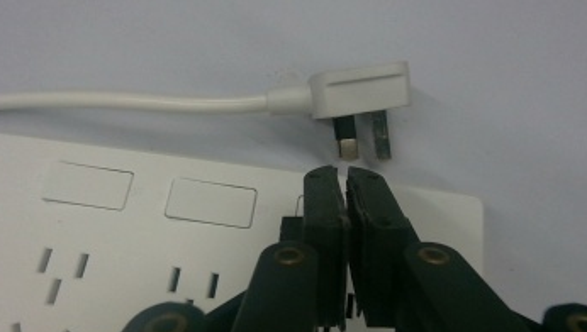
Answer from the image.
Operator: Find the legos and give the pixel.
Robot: I can't tell, because I don't see any legos.
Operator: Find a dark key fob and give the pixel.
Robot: I don't see the dark key fob anywhere in the frame.
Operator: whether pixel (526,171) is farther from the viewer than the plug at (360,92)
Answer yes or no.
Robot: Yes
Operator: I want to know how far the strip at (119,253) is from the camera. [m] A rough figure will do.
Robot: 0.12 m
